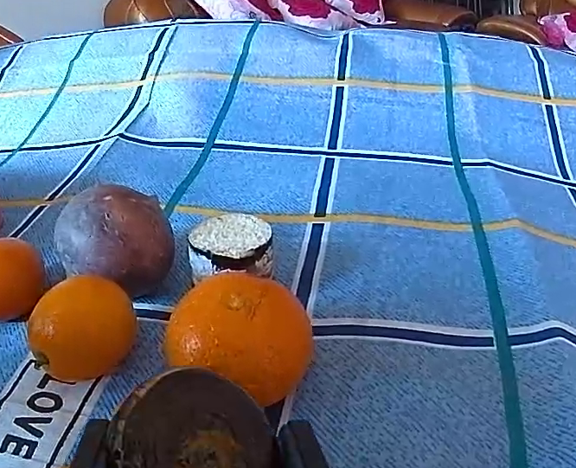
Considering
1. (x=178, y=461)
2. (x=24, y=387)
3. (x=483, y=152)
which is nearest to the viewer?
(x=178, y=461)

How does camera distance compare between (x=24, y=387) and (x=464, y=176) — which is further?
(x=464, y=176)

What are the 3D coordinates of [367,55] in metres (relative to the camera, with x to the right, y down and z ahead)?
(0.063, -0.135, 0.387)

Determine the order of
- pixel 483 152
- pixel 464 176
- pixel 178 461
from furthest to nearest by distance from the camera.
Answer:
pixel 483 152
pixel 464 176
pixel 178 461

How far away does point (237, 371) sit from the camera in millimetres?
148

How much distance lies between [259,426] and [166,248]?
111 mm

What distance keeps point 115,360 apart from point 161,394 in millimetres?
75

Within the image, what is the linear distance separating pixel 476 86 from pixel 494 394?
0.861 feet

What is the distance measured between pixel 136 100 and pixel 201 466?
1.133 ft

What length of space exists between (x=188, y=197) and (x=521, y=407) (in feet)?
0.65

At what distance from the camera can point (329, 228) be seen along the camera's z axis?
0.25 metres

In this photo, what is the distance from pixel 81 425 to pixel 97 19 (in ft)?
8.77

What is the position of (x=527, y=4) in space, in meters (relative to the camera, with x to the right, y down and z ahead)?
(1.720, -1.615, 3.213)

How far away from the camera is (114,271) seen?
188 millimetres

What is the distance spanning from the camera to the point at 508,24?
9.766 ft

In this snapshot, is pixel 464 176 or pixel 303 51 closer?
pixel 464 176

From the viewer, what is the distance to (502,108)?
0.35 metres

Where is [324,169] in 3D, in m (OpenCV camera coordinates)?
(0.022, -0.038, 0.307)

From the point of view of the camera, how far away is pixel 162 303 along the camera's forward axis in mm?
209

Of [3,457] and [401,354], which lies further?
[401,354]

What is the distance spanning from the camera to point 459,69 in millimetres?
369

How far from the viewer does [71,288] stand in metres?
0.17

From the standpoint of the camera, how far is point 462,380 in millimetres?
168
